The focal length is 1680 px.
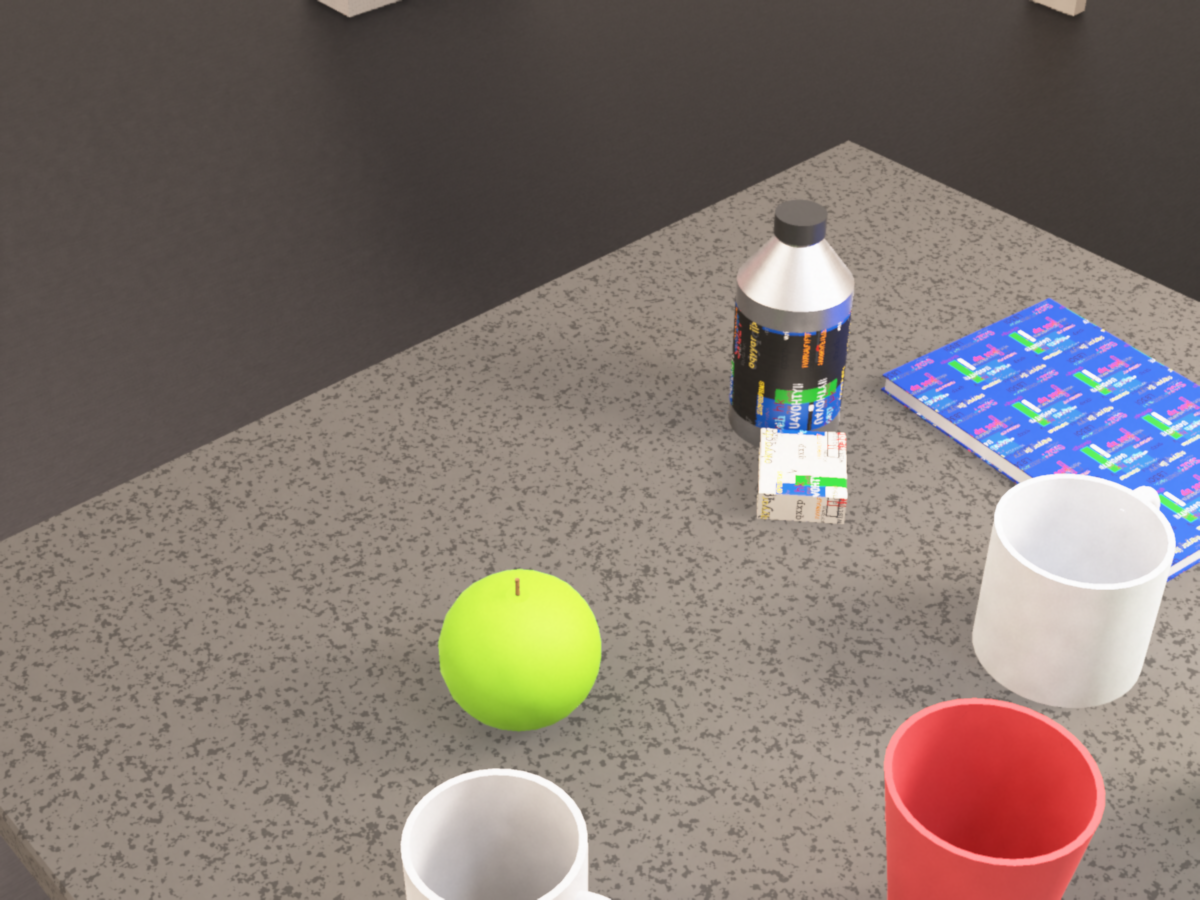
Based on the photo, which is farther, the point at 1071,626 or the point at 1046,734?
the point at 1071,626

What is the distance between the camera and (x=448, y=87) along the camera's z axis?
129.16 inches

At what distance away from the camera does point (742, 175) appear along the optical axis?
3.003m

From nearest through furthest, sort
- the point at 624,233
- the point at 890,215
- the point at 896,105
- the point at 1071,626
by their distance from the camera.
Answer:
the point at 1071,626
the point at 890,215
the point at 624,233
the point at 896,105

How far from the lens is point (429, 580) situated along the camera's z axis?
36.50 inches

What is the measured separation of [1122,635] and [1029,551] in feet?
0.281

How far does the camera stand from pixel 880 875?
770 millimetres

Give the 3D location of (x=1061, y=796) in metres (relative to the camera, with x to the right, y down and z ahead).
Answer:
(0.193, 0.145, 0.703)

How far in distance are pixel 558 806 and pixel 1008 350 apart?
527mm

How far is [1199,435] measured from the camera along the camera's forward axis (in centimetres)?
101.2

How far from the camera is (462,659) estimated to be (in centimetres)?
80.2

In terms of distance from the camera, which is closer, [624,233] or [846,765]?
[846,765]

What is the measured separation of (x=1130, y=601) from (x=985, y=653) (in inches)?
3.47

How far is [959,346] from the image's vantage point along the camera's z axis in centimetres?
108.7

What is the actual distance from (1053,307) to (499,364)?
37.3 centimetres

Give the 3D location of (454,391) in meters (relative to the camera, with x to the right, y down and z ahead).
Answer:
(-0.093, -0.037, 1.067)

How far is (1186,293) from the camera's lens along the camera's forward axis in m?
2.697

